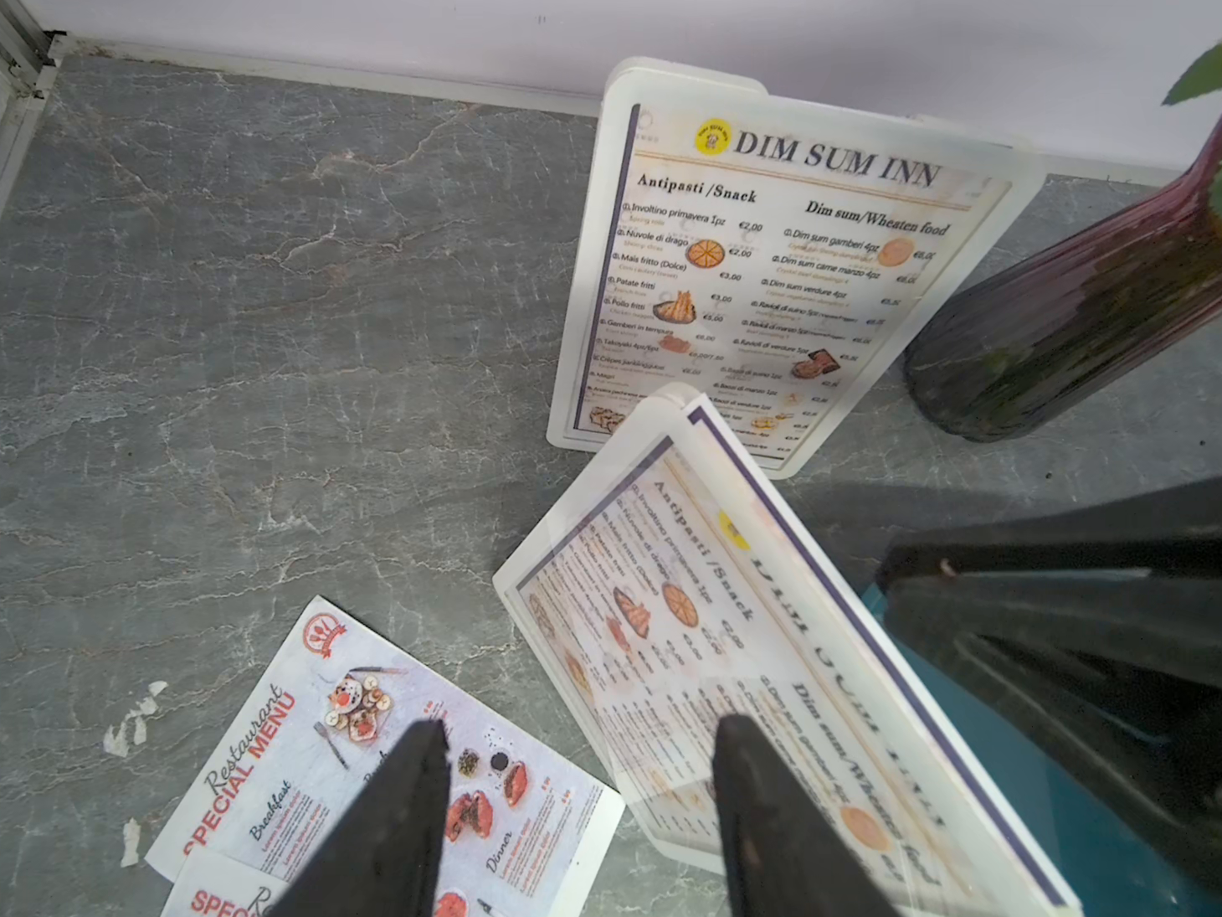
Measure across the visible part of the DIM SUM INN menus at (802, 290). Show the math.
Real size ~ 16.9 cm
Edge pixels: (577, 248), (935, 315)
Apparent size = sqrt((935 - 577)**2 + (315 - 248)**2) = 364 px
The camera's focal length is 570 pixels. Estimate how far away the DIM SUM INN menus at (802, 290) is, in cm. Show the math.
Depth = focal length * real size / apparent size = 570 * 16.9 / 364 = 26.5 cm
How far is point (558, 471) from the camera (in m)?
0.37
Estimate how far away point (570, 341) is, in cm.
29.8
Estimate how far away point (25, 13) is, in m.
0.43
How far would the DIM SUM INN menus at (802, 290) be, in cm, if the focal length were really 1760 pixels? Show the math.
Depth = focal length * real size / apparent size = 1760 * 16.9 / 364 = 81.7 cm
